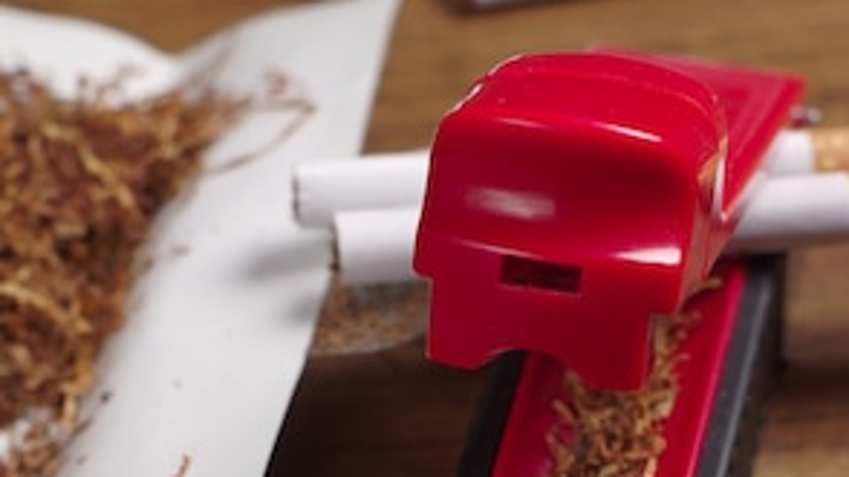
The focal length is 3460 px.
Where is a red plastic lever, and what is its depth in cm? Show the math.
Location: (587, 203)
Endpoints: (428, 333), (763, 70)
Span in pixels = √((763 − 428)² + (333 − 70)²) = 426 px
Real span ≈ 4.6 cm
Depth = focal length × real span / span in pixels = 3460 × 4.6 / 426 = 37.4 cm
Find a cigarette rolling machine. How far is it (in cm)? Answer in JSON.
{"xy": [587, 304], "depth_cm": 37.1}
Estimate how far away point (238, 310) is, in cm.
43.8
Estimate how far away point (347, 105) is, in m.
0.467
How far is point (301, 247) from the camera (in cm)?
44.7
